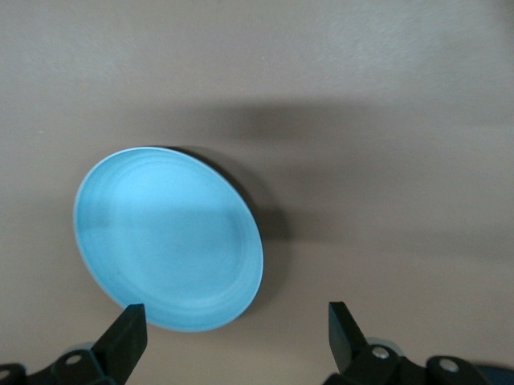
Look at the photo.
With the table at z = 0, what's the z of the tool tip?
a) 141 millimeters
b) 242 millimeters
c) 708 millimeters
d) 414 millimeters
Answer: a) 141 millimeters
